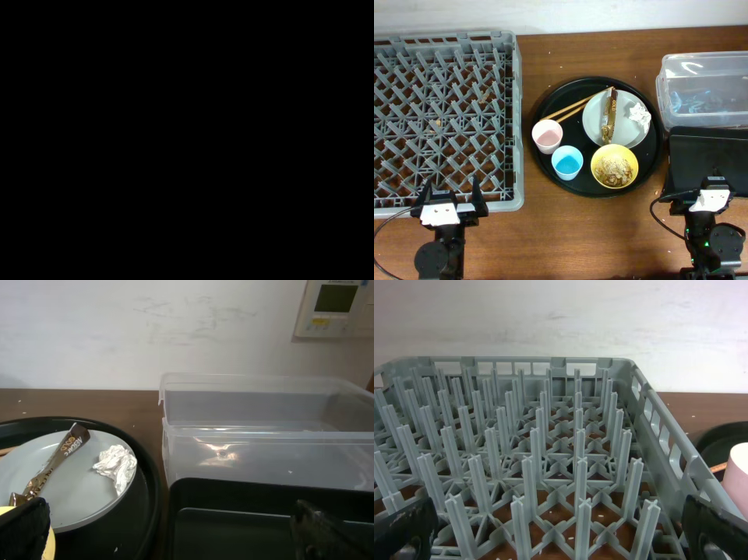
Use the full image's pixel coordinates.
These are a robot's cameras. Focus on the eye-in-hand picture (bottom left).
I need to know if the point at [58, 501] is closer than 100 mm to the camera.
Nope.

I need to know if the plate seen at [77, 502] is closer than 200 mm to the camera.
Nope.

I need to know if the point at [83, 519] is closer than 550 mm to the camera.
Yep.

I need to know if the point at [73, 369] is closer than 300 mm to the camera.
Nope.

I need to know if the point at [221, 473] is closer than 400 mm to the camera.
Yep.

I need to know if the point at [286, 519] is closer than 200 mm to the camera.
Nope.

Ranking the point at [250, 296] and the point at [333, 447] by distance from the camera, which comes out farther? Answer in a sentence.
Of the pair the point at [250, 296] and the point at [333, 447], the one farther out is the point at [250, 296].

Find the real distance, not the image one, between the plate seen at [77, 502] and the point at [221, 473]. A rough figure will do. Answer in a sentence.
The plate seen at [77, 502] and the point at [221, 473] are 178 mm apart.

